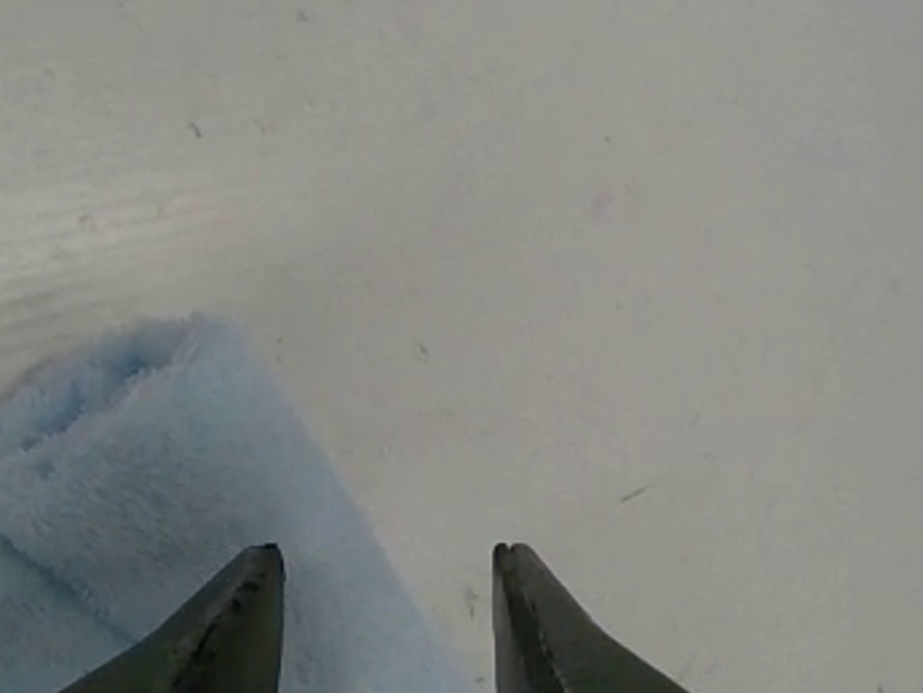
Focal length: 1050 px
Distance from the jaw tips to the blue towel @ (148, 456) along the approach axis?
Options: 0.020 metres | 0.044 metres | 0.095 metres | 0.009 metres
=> 0.044 metres
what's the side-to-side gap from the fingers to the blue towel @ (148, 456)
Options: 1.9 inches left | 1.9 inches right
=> 1.9 inches left
